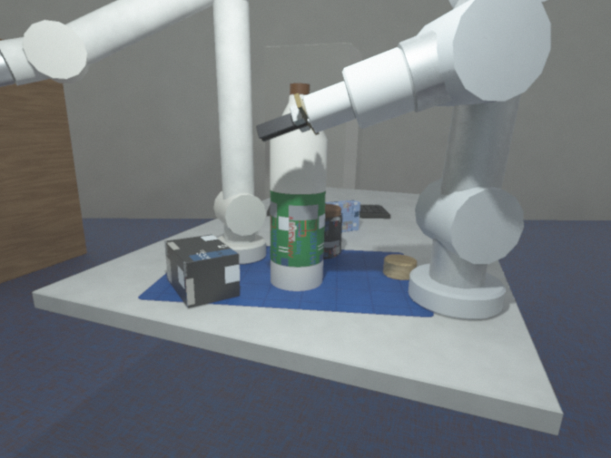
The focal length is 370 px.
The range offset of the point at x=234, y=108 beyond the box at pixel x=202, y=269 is 11.2 cm.
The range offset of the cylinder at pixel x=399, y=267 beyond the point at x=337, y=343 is 18.2 cm.
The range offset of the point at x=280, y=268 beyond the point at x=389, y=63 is 18.9 cm.
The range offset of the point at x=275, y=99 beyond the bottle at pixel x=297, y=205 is 164.4 cm.
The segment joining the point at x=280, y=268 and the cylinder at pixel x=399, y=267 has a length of 20.4 cm.
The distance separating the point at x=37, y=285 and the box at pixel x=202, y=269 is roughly 221.4 cm.
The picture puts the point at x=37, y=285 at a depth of 219.4 cm.
